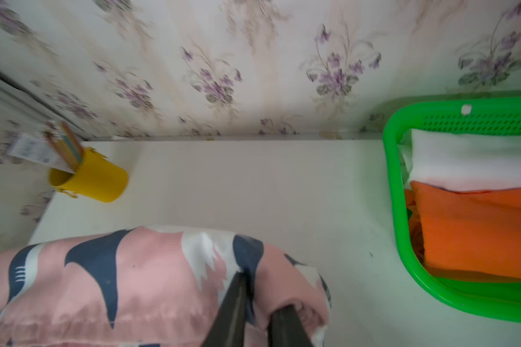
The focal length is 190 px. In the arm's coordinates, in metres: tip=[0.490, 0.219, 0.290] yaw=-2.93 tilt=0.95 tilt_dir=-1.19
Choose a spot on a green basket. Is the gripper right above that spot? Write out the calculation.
Green basket: pixel (421, 113)
Going straight down, the gripper lands at: (251, 283)
Gap right in the image ≈ 0.243 m
Gap up in the image ≈ 0.233 m
Image right, in the arm's axes = (cos(yaw), sin(yaw)) = (cos(-2.93), sin(-2.93)) = (-0.978, -0.210)
Image up, in the arm's axes = (-sin(yaw), cos(yaw)) = (0.210, -0.978)
Move = gap right · image right + gap up · image up = 0.243 · (-0.978, -0.210) + 0.233 · (0.210, -0.978) = (-0.189, -0.279) m
Goal = tip + move = (0.490, 0.219) + (-0.189, -0.279) = (0.301, -0.060) m
Distance to move = √((-0.189)² + (-0.279)²) = 0.337 m
Lined up (within 0.02 m)? 0.337 ≥ 0.02, so no
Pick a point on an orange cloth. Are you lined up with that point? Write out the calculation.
Orange cloth: pixel (475, 225)
Going straight down, the gripper lands at: (251, 283)
Gap right in the image ≈ 0.250 m
Gap up in the image ≈ 0.061 m
Image right, in the arm's axes = (cos(yaw), sin(yaw)) = (cos(-2.93), sin(-2.93)) = (-0.978, -0.210)
Image up, in the arm's axes = (-sin(yaw), cos(yaw)) = (0.210, -0.978)
Move = gap right · image right + gap up · image up = 0.250 · (-0.978, -0.210) + 0.061 · (0.210, -0.978) = (-0.232, -0.112) m
Goal = tip + move = (0.490, 0.219) + (-0.232, -0.112) = (0.258, 0.107) m
Distance to move = √((-0.232)² + (-0.112)²) = 0.258 m
Lined up (within 0.02 m)? 0.258 ≥ 0.02, so no
